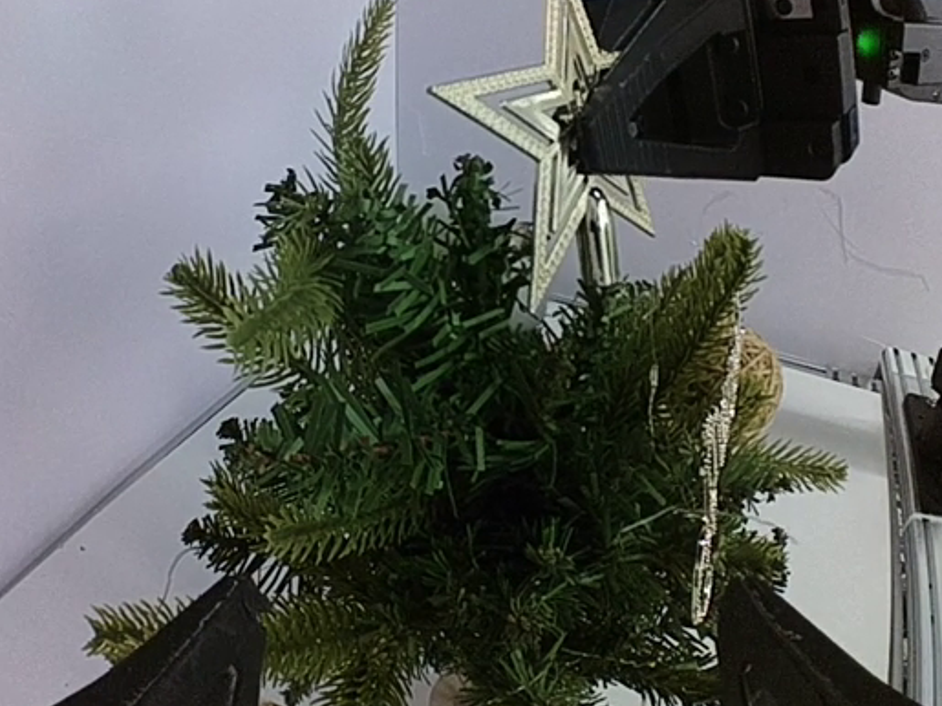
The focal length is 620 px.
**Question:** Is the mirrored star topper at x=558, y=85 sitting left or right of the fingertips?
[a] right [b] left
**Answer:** a

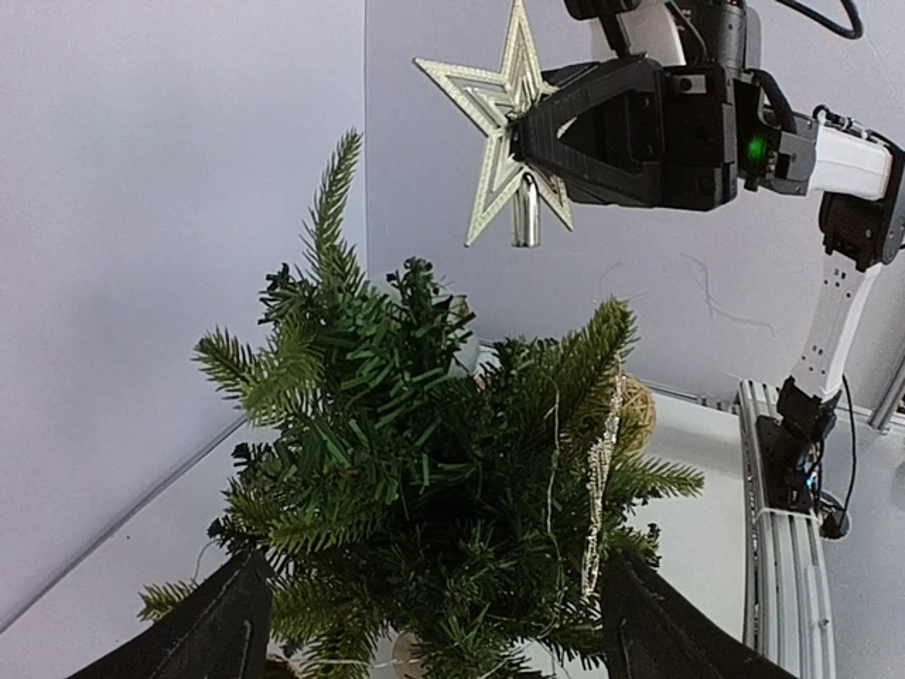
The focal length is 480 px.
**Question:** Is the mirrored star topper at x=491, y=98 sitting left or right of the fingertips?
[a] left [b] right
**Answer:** b

